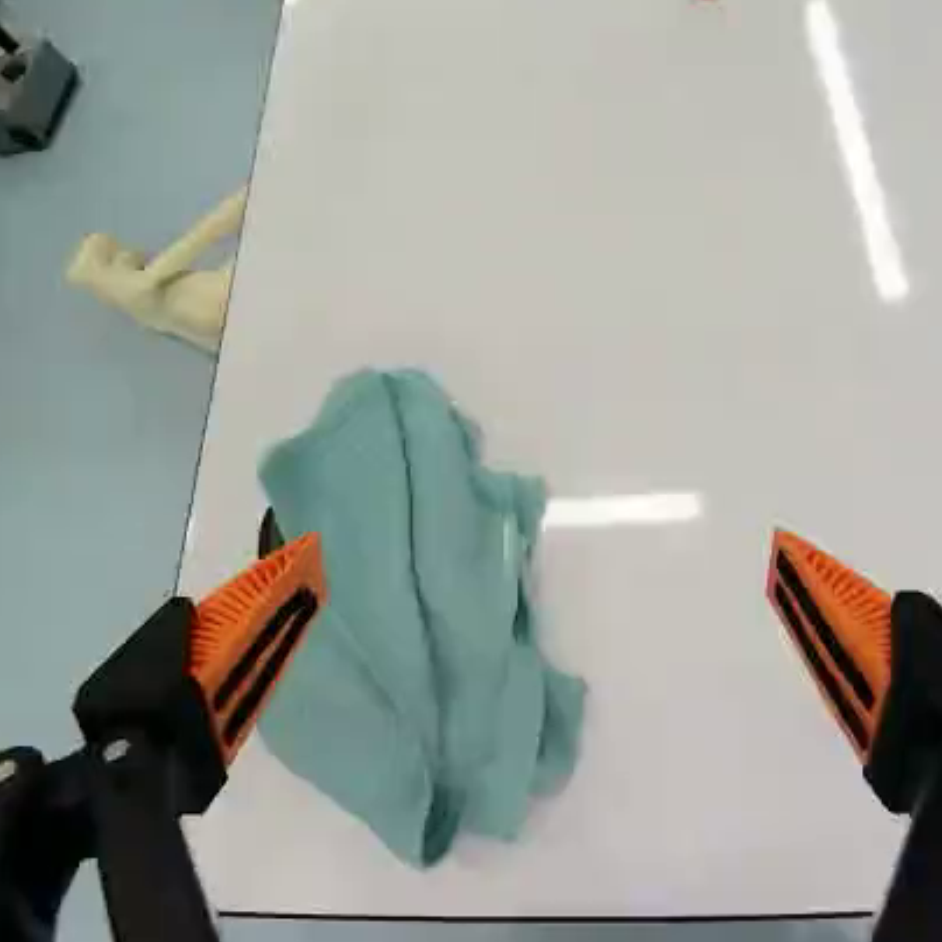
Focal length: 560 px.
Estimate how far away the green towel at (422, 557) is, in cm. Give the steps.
Actual span: about 23.7 cm
Edge pixels: (422, 374), (422, 863)
Span in the image = 863 - 374 = 489 px
Distance from the camera = focal length * actual span / span in the image = 560 * 23.7 / 489 = 27.1 cm
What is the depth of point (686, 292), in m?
0.352
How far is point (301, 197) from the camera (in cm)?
42.6
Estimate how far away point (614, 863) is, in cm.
24.8
